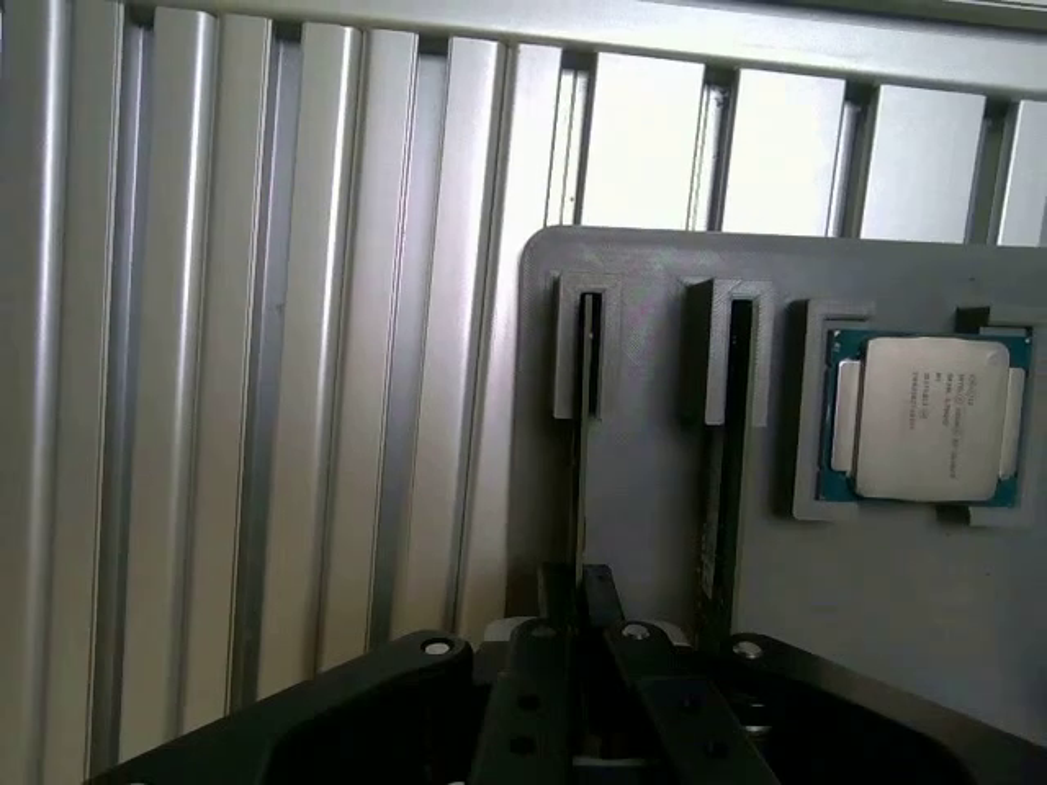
How far should the jaws open to grab the CPU? 52 mm.
Give the 3D distance separating the CPU at (923, 417) and the holder at (645, 489). 73 mm.
